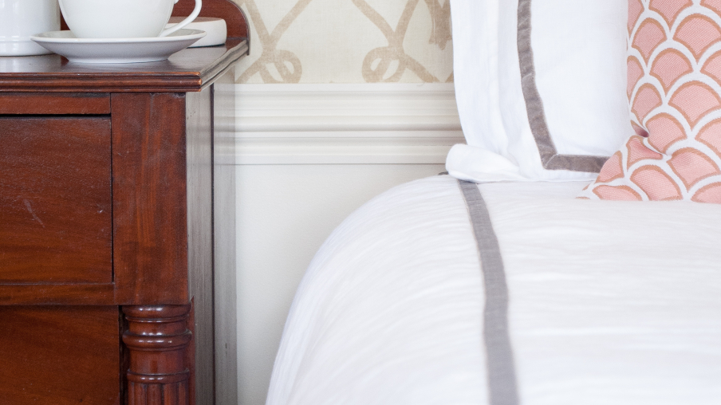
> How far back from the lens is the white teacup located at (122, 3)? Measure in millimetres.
1116 mm
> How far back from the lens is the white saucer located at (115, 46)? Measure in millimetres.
1108 mm
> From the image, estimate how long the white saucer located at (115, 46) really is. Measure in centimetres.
14.4 cm
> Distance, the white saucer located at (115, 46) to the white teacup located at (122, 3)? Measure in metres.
0.040 m
